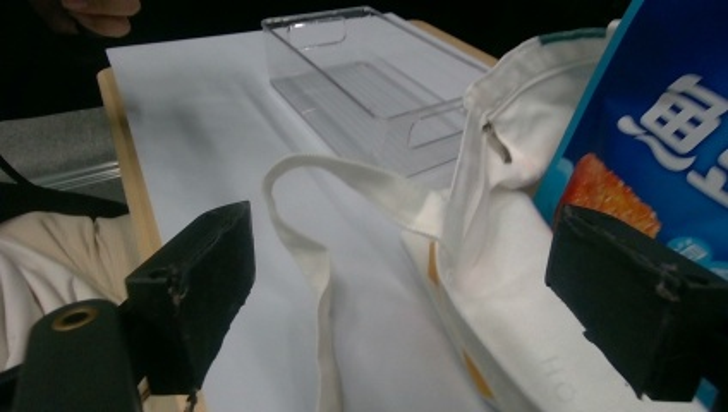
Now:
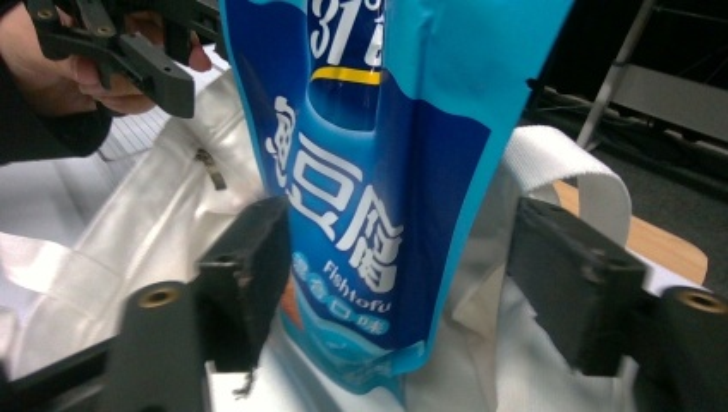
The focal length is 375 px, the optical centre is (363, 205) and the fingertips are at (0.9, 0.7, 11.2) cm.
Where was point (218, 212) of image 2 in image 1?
[507, 185]
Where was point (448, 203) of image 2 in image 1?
out of view
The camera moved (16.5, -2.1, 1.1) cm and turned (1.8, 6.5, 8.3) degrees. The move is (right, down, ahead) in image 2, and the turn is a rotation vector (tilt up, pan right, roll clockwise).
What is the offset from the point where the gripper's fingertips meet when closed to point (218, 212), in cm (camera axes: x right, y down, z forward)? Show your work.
In image 1: (507, 185)
Lens distortion: small
With the camera's turn undone = (507, 185) rotated by (-1.8, -6.5, -8.3) degrees = (457, 180)
Parallax in x = 457 - 218 = 239 px
Pixels from centre = 457 - 363 = 94 px
Depth = (focal length × move right - pixels from centre × move ahead) / parallax = (375 × 16.5 - 94 × 1.1) / 239 = (6187.5 - 103.4) / 239 = 6084.1 / 239 = 25.5 cm
Right of the camera = (x - centre x) × depth / focal length = (218 - 363) × 25.5 / 375 = -9.9 cm
Down from the camera = (y - centre y) × depth / focal length = (212 - 205) × 25.5 / 375 = 0.5 cm
Offset = (right, down, depth) - fingertips = (-9.9, 0.5, 25.5) - (0.9, 0.7, 11.2) = (-10.8, -0.2, 14.3) cm
Between the fingers? no
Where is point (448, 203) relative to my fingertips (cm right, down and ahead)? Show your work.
In image 1: out of view, so can't triangulate
Estimated depth ≈ 8.6 cm
Right of the camera = (x - centre x) × depth / focal length = (448 - 363) × 8.6 / 375 = 1.9 cm
Down from the camera = (y - centre y) × depth / focal length = (203 - 205) × 8.6 / 375 = 0.0 cm
Offset = (right, down, depth) - fingertips = (1.9, 0.0, 8.6) - (0.9, 0.7, 11.2) = (1.0, -0.7, -2.6) cm
Between the fingers? maybe
